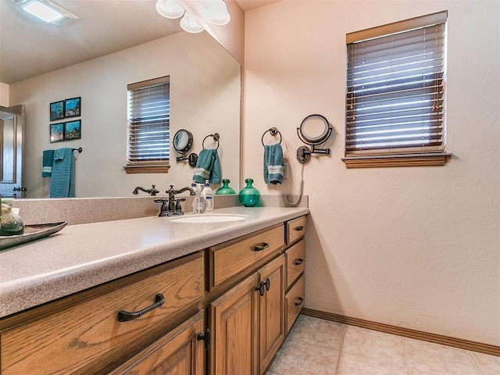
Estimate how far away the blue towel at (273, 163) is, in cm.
196.7
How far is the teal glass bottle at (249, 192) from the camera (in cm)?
200.4
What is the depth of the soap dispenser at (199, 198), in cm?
155.5
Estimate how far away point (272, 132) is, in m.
2.076
